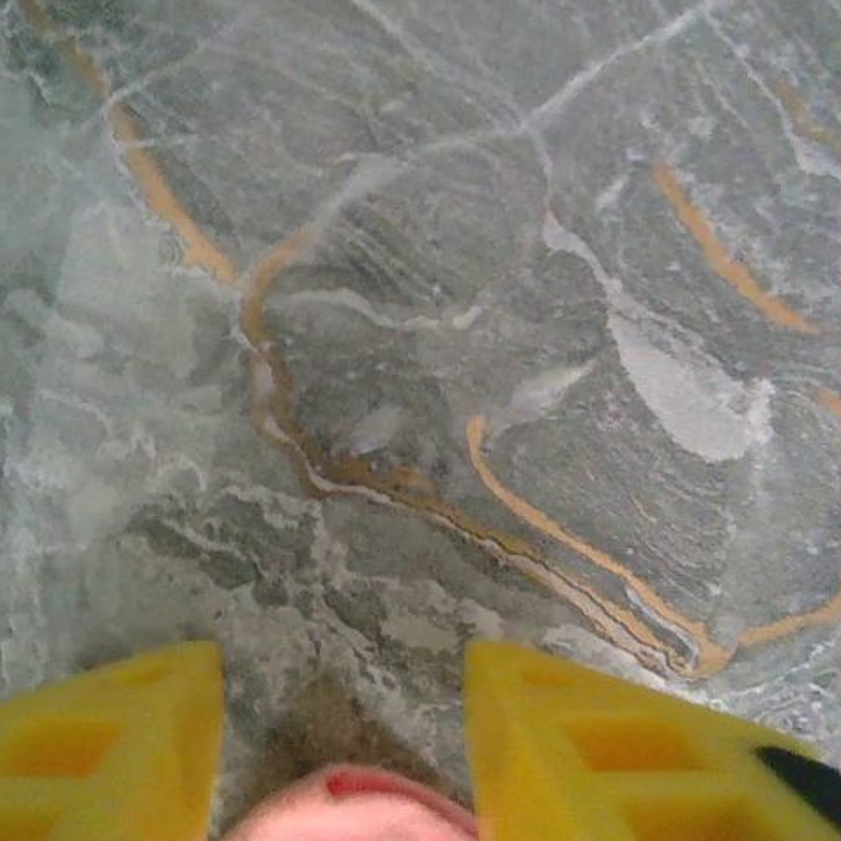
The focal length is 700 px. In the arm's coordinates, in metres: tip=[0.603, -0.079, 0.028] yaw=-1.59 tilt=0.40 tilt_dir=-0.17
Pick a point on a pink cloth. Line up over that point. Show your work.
Pink cloth: pixel (348, 801)
Where the gripper would land: (340, 672)
Offset right in the image ≈ 0.000 m
Offset up in the image ≈ -0.017 m
Image right, in the arm's axes = (cos(yaw), sin(yaw)) = (cos(-1.59), sin(-1.59)) = (-0.019, -1.000)
Image up, in the arm's axes = (-sin(yaw), cos(yaw)) = (1.000, -0.019)
Move = offset right * image right + offset up * image up = 0.000 * (-0.019, -1.000) + (-0.017) * (1.000, -0.019) = (-0.017, 0.000) m
New position = tip + move = (0.603, -0.079) + (-0.017, 0.000) = (0.586, -0.079) m
Distance to move = sqrt((-0.017)^2 + 0.000^2) = 0.017 m
Lined up already (within 0.02 m)? 0.017 < 0.02, so yes
